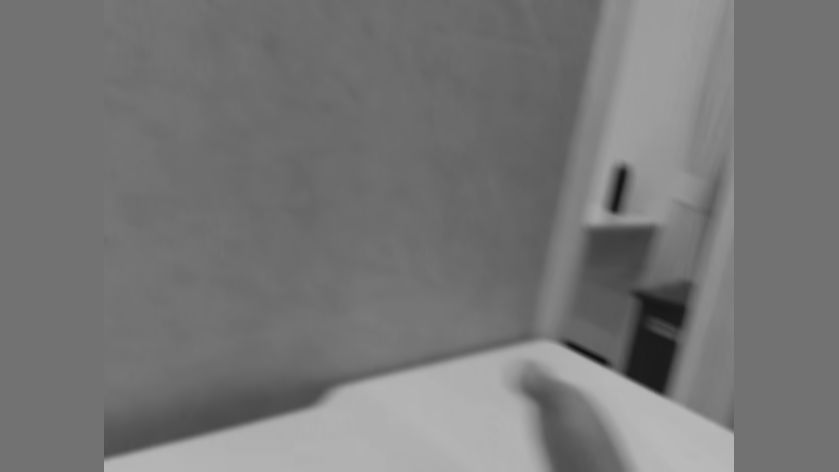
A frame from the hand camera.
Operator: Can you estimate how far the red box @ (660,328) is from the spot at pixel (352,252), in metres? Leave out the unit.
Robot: 1.51
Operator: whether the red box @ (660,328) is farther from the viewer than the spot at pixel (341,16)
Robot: Yes
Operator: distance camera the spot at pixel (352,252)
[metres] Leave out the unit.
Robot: 0.58
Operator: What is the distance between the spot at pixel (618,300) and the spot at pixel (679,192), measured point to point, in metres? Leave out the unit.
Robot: 0.50
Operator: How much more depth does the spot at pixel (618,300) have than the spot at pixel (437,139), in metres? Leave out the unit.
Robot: 1.83
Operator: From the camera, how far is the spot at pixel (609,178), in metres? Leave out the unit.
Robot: 2.37
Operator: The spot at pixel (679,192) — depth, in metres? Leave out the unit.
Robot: 2.23
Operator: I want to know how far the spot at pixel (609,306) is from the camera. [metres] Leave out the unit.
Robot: 2.47
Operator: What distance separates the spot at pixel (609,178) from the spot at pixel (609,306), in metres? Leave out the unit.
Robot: 0.53
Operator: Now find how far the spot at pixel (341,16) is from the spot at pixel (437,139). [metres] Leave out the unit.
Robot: 0.16
